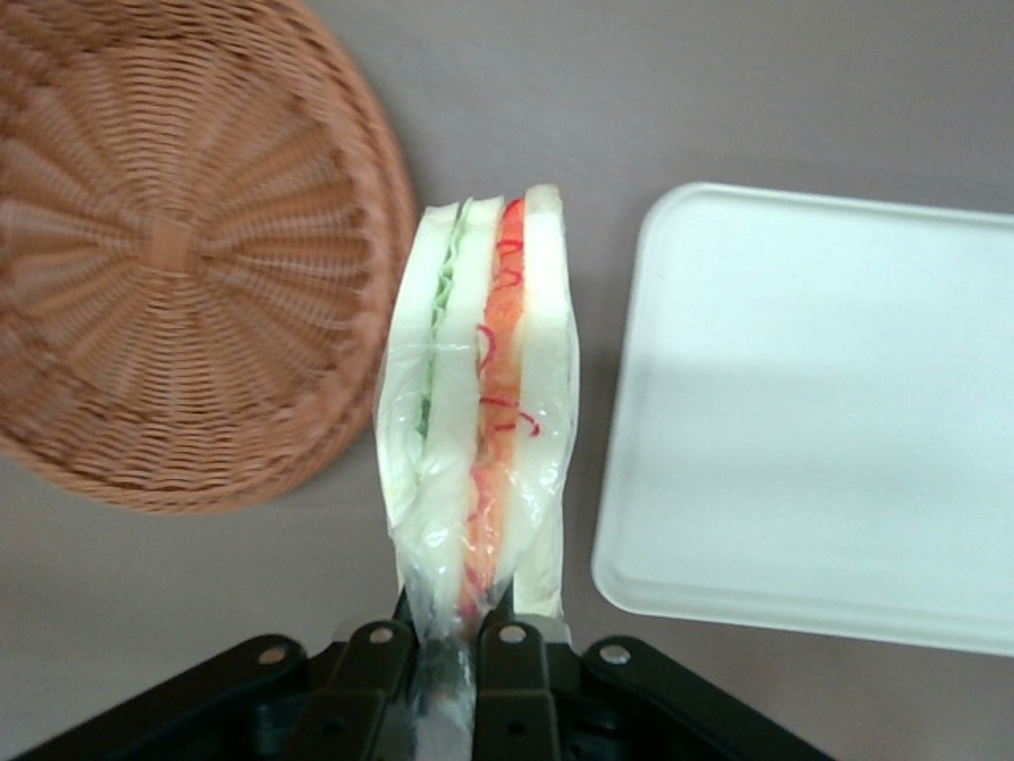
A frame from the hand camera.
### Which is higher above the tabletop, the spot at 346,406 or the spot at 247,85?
The spot at 346,406

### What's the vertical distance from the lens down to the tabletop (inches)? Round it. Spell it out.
Fourteen inches

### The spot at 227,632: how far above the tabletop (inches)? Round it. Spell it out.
Zero inches

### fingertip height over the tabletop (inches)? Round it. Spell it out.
Nine inches

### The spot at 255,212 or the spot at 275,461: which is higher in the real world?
The spot at 275,461

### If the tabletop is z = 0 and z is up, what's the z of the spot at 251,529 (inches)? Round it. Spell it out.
Zero inches

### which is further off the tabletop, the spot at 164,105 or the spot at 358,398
The spot at 358,398

